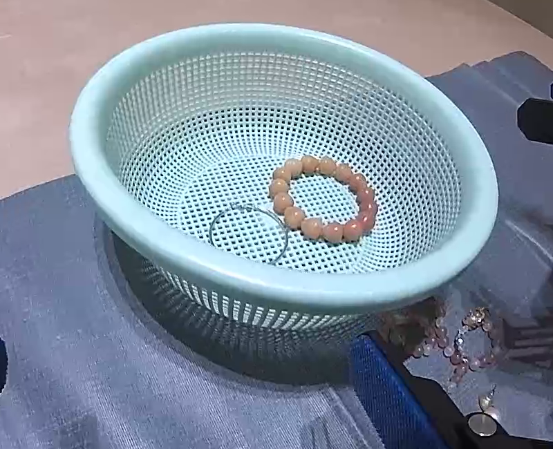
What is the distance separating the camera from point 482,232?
0.16 metres

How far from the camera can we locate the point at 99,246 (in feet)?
0.72

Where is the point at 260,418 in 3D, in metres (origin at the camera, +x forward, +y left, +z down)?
(0.180, 0.004, 0.088)

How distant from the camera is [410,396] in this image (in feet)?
0.28

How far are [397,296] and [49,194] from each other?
0.21 metres

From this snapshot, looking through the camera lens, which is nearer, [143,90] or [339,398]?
[339,398]

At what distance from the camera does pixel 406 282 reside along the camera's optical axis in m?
0.14

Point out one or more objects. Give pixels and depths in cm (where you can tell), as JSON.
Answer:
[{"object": "orange bead bracelet", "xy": [323, 197]}, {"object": "blue cloth", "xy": [108, 387], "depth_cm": 17.5}, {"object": "mint-green mesh basket", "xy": [471, 173]}, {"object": "thin silver hoop", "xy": [248, 233]}, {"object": "pink bead necklace", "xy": [447, 339]}]

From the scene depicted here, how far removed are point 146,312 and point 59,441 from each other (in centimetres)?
7.7

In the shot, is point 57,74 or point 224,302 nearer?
point 224,302

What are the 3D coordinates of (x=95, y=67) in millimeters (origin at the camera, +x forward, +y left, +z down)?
(336, 156, -142)

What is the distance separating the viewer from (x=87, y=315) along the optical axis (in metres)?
0.19

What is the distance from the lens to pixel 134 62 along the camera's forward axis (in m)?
0.21

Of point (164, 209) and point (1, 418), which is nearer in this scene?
point (1, 418)

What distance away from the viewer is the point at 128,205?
0.458 feet

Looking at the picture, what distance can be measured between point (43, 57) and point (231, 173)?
0.794 feet

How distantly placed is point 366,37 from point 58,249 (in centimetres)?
38.7

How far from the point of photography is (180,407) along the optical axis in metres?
0.18
